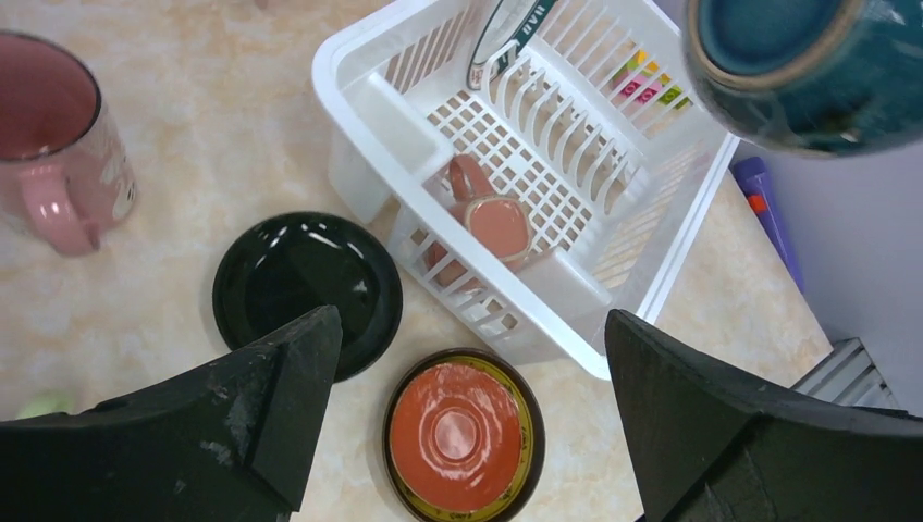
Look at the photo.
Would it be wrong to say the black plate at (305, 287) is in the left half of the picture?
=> No.
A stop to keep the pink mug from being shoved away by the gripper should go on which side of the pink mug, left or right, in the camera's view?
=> Left.
